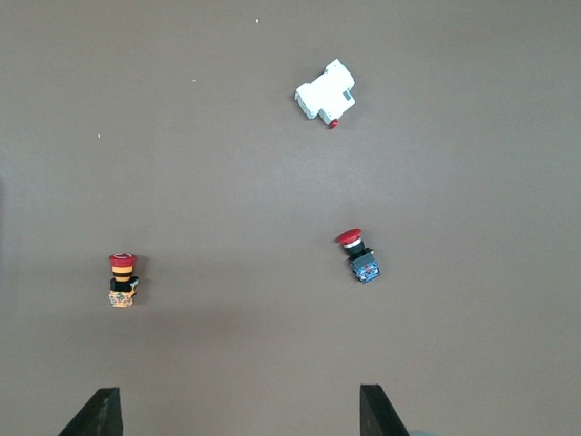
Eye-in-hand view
Suppose the orange push-button at (x=123, y=281) stays put and the white breaker is blown away from it. Would the white breaker drift to the right in the photo?
(A) no (B) yes

(B) yes

Told to pick the object farther right in the photo, which should the robot choose: the orange push-button at (x=123, y=281) or the white breaker?
(A) the orange push-button (B) the white breaker

(B) the white breaker

When handing tools across in bottom-to-top image order, which of the orange push-button at (x=123, y=281) or the white breaker passes over last?
(A) the orange push-button (B) the white breaker

(B) the white breaker

